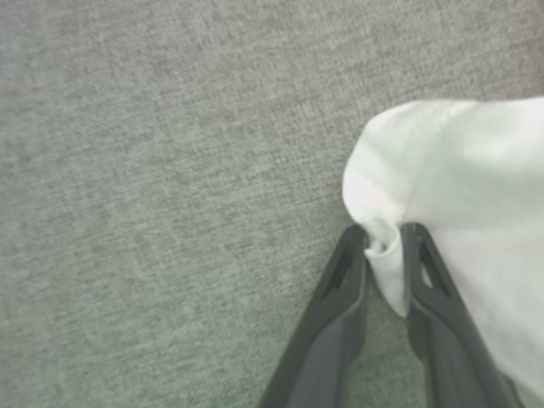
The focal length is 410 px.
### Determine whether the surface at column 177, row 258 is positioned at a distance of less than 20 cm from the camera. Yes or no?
yes

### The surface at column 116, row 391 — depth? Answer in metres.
approximately 0.102 m

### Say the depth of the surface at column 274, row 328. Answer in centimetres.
approximately 9.5 cm

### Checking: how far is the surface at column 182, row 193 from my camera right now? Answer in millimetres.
approximately 100 mm

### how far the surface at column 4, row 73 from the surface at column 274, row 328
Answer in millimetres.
approximately 88 mm

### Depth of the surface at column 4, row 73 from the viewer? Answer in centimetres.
approximately 11.2 cm

